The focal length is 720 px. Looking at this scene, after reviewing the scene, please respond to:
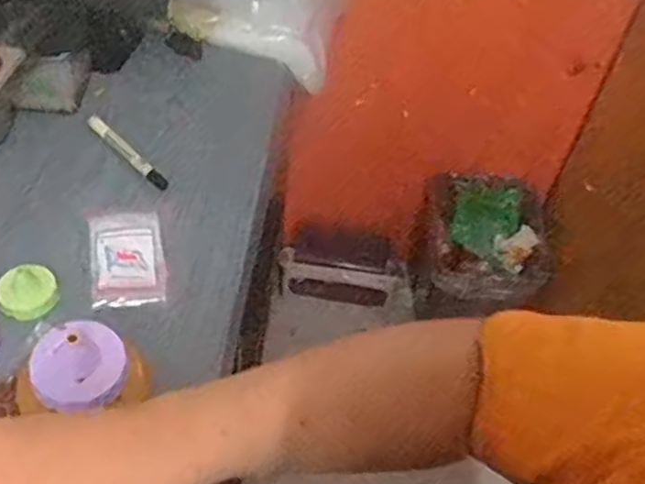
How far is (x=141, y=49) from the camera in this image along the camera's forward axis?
0.96m

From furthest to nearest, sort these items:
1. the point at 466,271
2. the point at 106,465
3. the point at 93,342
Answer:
1. the point at 466,271
2. the point at 93,342
3. the point at 106,465

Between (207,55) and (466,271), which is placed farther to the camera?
(466,271)

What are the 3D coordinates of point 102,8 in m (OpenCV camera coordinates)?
(-0.302, -0.320, 0.973)

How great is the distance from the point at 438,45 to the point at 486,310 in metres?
0.51

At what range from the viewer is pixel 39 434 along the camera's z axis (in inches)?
11.21

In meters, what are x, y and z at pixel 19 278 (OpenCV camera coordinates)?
(-0.301, 0.036, 0.691)

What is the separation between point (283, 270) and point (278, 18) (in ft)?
2.42

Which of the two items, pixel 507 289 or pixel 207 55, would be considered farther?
pixel 507 289

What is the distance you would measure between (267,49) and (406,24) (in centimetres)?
44.7

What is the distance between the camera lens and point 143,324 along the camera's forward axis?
73.3cm

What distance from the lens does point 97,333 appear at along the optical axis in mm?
441

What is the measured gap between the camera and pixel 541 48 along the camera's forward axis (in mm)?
1269

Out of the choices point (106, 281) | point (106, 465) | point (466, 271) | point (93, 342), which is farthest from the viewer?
point (466, 271)

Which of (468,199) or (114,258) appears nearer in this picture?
(114,258)

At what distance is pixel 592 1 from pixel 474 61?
259 mm

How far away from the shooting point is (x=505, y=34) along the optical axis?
1.27 meters

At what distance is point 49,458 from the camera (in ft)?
0.92

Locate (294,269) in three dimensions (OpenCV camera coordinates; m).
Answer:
(-0.064, 0.061, 1.634)

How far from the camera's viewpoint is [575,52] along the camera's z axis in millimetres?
1252

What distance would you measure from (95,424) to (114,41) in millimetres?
802

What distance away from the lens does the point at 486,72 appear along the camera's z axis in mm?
1379

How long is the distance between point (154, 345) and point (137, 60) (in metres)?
0.42
